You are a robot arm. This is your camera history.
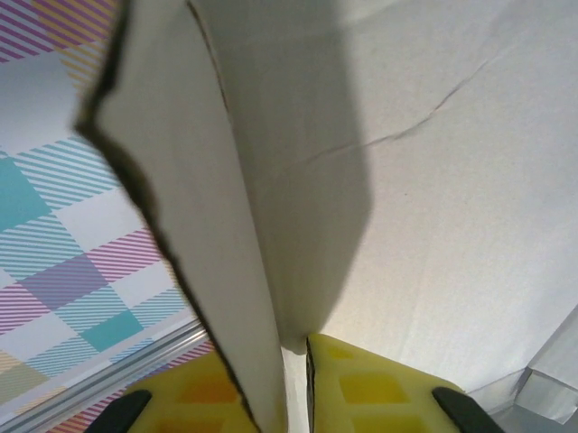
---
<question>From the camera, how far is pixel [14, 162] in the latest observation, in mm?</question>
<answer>~371 mm</answer>
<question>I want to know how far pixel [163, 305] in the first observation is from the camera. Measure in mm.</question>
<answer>~678 mm</answer>
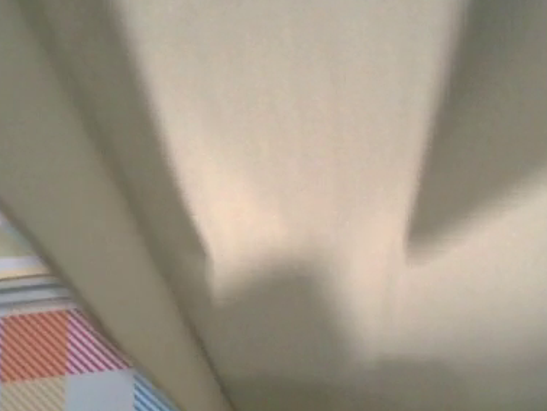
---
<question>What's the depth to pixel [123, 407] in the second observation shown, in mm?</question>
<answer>~697 mm</answer>
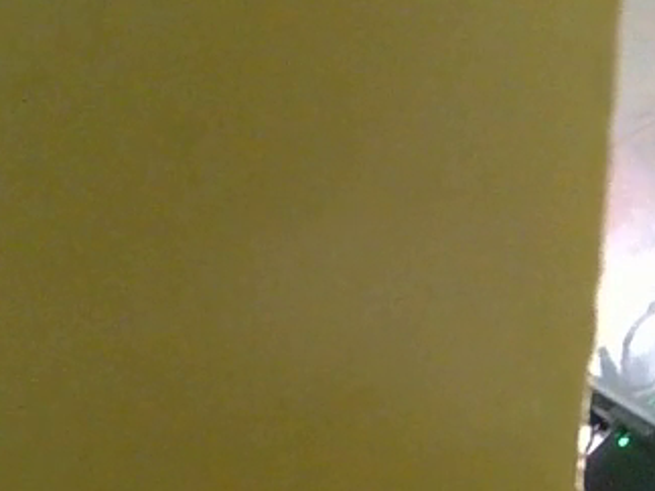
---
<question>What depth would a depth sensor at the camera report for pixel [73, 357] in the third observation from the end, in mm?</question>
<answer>~636 mm</answer>
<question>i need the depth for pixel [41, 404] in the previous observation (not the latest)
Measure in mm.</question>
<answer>~708 mm</answer>
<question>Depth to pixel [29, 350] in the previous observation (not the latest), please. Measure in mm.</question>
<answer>~740 mm</answer>
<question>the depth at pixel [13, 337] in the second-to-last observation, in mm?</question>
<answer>~751 mm</answer>
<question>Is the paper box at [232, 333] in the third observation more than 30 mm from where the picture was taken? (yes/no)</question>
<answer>yes</answer>
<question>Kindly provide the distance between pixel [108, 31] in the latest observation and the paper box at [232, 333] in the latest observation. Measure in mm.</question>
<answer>~17 mm</answer>
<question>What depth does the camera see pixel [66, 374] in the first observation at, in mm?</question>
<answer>~659 mm</answer>
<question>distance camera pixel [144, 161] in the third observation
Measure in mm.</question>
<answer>~43 mm</answer>
